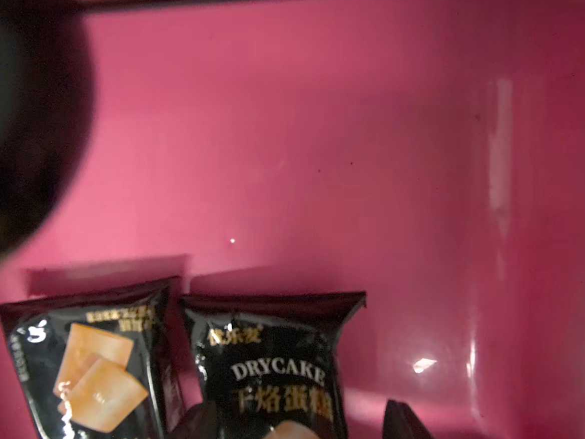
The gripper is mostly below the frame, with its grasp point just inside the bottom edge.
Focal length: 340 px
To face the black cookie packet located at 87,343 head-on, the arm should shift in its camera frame up.
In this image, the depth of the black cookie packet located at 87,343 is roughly 10.1 cm.
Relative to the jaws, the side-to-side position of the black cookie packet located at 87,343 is 6.6 cm left.
